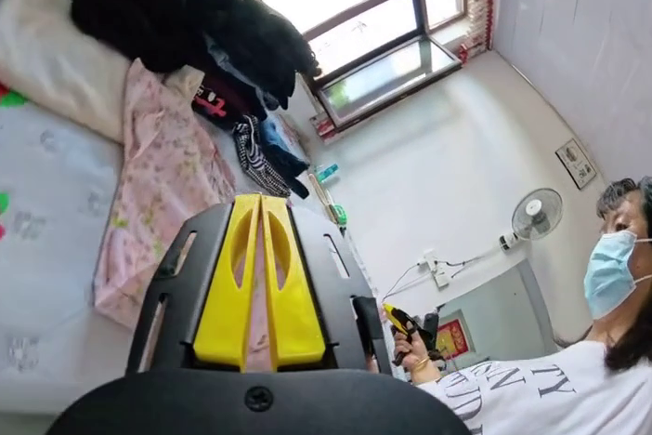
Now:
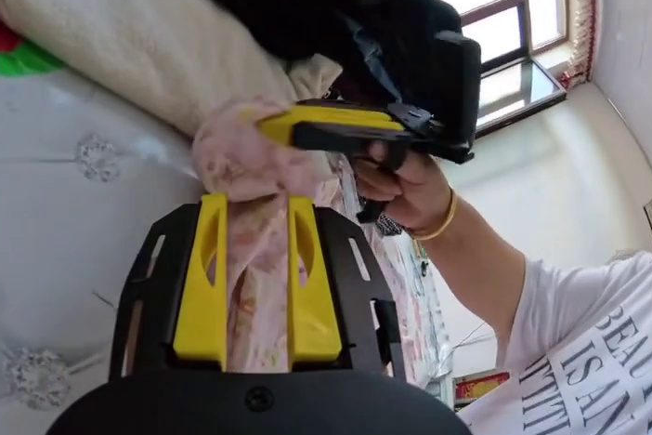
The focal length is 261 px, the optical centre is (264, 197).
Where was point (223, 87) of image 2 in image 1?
[110, 101]
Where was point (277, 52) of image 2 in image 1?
[155, 69]
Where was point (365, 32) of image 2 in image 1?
[216, 45]
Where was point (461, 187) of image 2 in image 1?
[363, 159]
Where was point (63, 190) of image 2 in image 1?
[37, 154]
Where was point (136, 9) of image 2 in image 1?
[61, 65]
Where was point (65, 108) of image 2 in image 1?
[33, 120]
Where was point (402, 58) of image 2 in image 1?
[248, 58]
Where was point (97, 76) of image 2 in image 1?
[46, 104]
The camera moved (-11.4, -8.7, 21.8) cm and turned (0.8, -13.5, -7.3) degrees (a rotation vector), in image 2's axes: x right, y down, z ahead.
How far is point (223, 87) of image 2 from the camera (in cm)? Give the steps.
Match in image 1: (110, 101)
Lens distortion: too large to triangulate
Depth ~ 25.7 cm
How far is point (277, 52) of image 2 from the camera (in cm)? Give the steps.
Match in image 1: (155, 69)
Lens distortion: too large to triangulate
Depth ~ 40.4 cm
